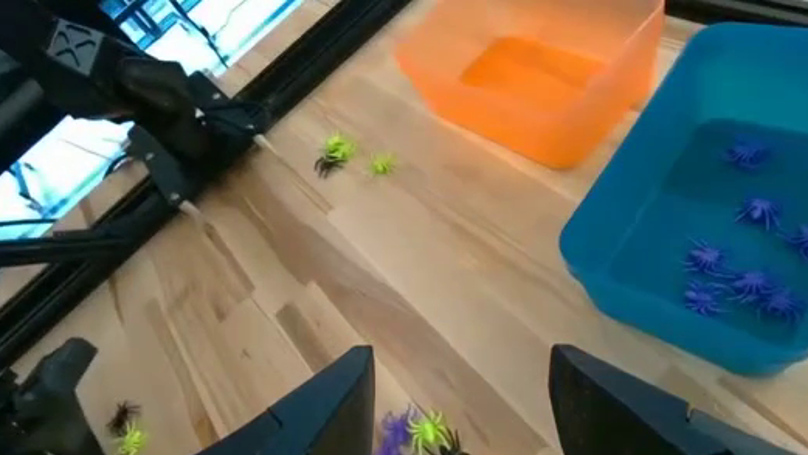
<question>Follow the gripper's pointing line: does it get within 5 cm of the orange bin located at (528, 69)?
A: No
B: Yes</question>
<answer>A</answer>
<question>Camera view: the teal bin located at (801, 90) left or right of the gripper?
A: right
B: left</question>
<answer>A</answer>
<question>Test item: indicate whether the purple spider located at (759, 211) is located left or right of the gripper.
A: left
B: right</question>
<answer>B</answer>
<question>Would a 23 cm advance of the TCP along its approach vector fall short of the orange bin located at (528, 69)?
A: Yes
B: No</question>
<answer>A</answer>
<question>I need the approach-axis distance from the fingertips to the purple spider located at (759, 211).
A: 42.3 cm
B: 20.4 cm</question>
<answer>B</answer>
<question>What vertical jog, in the gripper's own frame, puts the fingertips in line with the teal bin located at (801, 90)?
A: down by 5.6 cm
B: up by 5.6 cm</question>
<answer>B</answer>
<question>How far does the hand need to go straight ahead to be even with the teal bin located at (801, 90)?
A: 22.8 cm
B: 36.0 cm
C: 56.6 cm</question>
<answer>A</answer>
